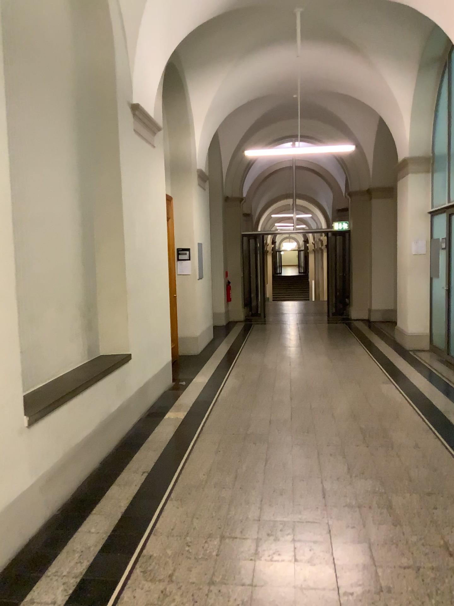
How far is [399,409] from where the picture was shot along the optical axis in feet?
16.1

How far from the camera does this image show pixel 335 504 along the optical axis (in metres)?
3.12

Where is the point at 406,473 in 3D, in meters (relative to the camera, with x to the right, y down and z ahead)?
(1.27, 1.24, 3.53)

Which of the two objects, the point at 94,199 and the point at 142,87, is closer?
the point at 94,199

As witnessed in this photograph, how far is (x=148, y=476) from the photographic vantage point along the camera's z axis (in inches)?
143

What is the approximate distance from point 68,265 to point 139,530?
82.2 inches

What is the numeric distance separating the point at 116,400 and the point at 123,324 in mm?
694

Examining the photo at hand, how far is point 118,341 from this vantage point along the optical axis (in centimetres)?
461

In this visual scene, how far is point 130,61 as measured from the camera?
467 cm

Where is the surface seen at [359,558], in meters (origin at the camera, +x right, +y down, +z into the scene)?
(0.68, 1.34, 2.57)

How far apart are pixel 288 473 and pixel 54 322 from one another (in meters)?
2.01

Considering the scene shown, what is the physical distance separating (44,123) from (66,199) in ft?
2.04

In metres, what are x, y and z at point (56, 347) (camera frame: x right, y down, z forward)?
(-1.25, 0.38, 3.70)

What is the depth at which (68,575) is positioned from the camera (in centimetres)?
249

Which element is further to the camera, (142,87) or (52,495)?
(142,87)

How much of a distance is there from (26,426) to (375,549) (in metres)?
2.02

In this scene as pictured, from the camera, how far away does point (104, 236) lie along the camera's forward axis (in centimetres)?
454

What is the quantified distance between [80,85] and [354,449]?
3.82 metres

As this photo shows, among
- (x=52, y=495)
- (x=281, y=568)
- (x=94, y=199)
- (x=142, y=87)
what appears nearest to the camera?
(x=281, y=568)

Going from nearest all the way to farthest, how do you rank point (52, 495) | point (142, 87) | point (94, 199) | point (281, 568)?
point (281, 568) → point (52, 495) → point (94, 199) → point (142, 87)

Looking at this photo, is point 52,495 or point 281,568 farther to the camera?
point 52,495

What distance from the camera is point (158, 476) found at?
11.9ft

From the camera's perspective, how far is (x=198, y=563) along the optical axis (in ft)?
8.36
